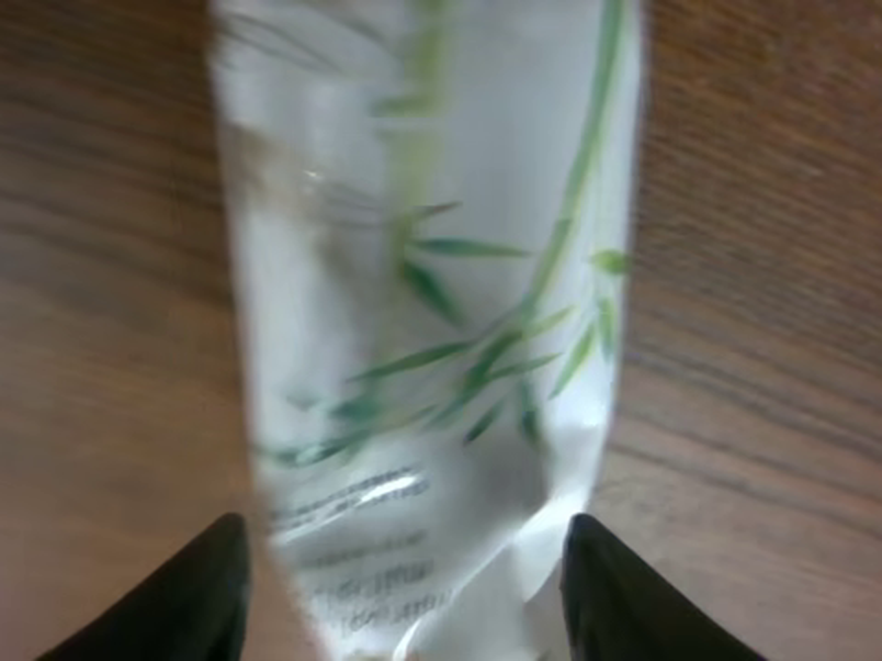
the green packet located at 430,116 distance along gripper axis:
0.025m
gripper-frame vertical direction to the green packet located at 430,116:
up
